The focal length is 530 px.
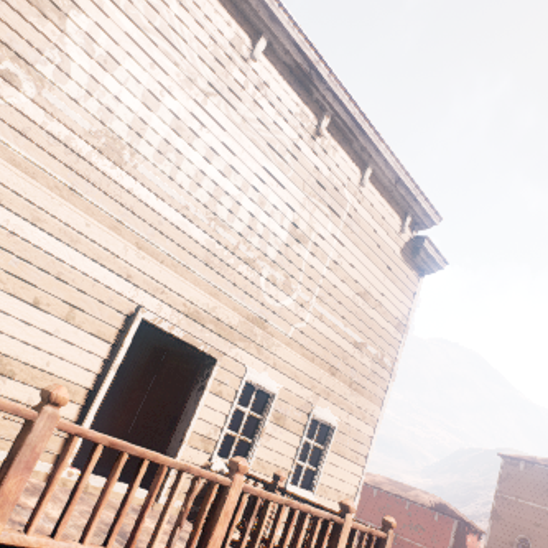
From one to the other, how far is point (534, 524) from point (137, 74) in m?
30.1

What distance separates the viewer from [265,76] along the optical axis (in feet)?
29.7

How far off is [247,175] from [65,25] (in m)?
3.48

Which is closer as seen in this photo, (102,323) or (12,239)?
(12,239)

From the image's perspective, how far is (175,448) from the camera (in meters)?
8.02

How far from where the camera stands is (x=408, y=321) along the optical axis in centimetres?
1271

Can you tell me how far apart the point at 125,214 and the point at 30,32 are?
2478 millimetres

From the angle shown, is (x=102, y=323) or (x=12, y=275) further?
(x=102, y=323)

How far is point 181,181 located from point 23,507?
469cm

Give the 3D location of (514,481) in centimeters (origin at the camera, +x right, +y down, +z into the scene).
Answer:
(1338, 1145, 2945)

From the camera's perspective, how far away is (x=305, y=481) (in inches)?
487

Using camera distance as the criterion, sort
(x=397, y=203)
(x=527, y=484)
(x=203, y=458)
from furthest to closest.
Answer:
(x=527, y=484)
(x=397, y=203)
(x=203, y=458)

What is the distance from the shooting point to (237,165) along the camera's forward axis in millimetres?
8699

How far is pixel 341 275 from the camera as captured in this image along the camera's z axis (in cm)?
1080

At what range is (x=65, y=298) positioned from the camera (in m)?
6.74

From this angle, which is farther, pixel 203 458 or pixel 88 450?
pixel 88 450

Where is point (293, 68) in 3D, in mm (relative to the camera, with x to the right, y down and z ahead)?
(362, -3751, 9417)

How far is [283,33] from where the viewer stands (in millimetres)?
9061

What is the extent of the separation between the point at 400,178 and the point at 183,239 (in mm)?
5893

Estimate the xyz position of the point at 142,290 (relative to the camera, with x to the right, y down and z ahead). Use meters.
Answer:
(-1.87, 0.21, 7.54)

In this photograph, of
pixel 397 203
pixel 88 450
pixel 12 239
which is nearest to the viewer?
pixel 12 239

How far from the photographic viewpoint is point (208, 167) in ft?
27.1

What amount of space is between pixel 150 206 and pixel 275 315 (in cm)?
313
